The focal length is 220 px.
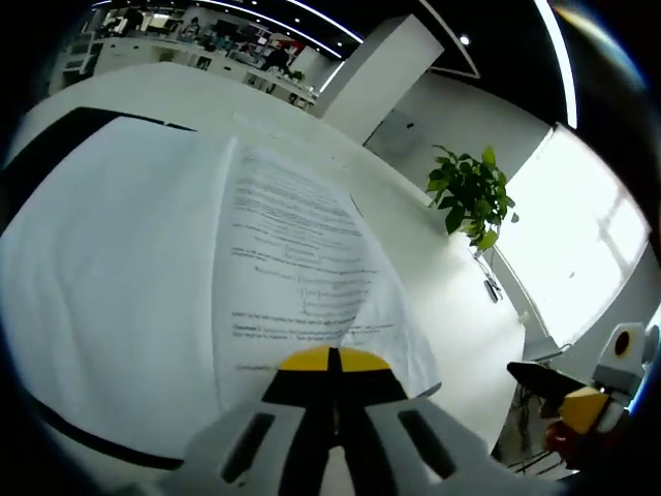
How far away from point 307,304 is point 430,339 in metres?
0.165

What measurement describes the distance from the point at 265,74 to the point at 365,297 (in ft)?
8.813

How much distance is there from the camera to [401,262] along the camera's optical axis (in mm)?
299

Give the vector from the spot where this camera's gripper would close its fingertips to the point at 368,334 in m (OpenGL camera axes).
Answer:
(0.022, -0.003, -0.029)

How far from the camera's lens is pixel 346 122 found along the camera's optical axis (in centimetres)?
247.4

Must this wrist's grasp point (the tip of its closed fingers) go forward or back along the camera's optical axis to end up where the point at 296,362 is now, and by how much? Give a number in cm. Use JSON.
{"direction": "back", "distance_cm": 2.9}

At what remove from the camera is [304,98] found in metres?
1.871

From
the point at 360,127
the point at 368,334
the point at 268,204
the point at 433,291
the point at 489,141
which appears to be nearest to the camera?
the point at 368,334

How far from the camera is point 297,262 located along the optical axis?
0.155 metres

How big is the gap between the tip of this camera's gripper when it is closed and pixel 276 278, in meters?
0.058

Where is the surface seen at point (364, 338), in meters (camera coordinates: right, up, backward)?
(0.022, -0.062, -0.139)

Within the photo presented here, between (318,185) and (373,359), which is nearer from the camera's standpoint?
(373,359)

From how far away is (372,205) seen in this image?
39.6 centimetres

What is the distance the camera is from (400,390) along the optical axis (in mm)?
64

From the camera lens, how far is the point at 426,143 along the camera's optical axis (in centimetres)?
258.2

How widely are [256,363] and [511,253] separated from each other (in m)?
2.433

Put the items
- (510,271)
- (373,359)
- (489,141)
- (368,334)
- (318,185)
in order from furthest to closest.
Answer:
(489,141) → (510,271) → (318,185) → (368,334) → (373,359)

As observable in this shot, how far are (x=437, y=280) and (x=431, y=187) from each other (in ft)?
1.780

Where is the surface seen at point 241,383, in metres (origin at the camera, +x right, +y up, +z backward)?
(-0.042, -0.062, -0.078)

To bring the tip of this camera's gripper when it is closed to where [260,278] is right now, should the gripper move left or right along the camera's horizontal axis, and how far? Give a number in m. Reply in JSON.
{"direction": "left", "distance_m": 0.047}

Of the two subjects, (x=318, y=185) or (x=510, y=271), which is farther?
(x=510, y=271)

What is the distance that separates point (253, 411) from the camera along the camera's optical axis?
0.170 feet

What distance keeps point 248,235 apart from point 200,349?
0.086 meters

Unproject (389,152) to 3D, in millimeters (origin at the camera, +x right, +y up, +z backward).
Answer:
(871, 1451, -3018)

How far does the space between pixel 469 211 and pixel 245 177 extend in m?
0.677

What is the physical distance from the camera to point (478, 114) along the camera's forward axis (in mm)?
2050
